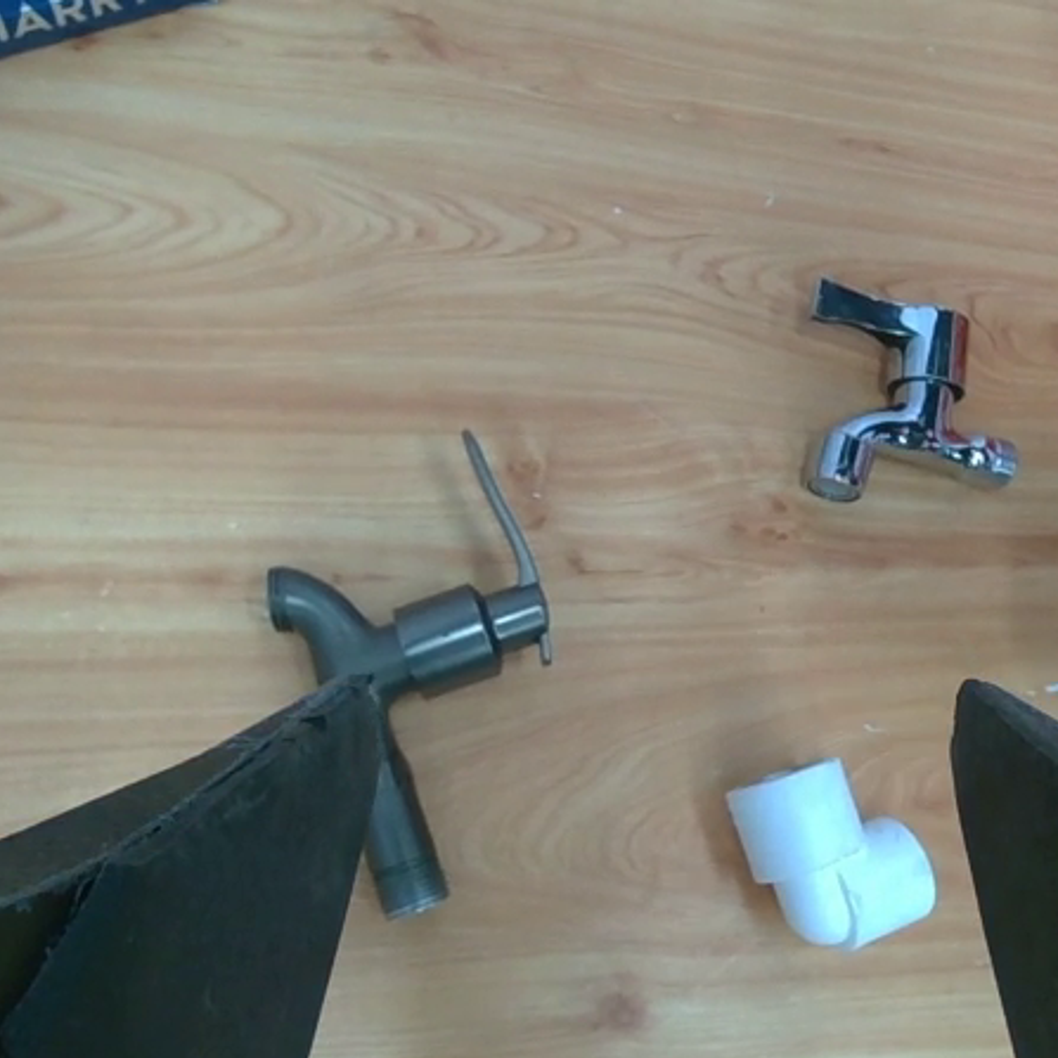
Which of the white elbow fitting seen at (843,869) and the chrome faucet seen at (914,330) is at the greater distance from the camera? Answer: the chrome faucet
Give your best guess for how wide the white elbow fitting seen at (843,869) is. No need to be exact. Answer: 49 millimetres
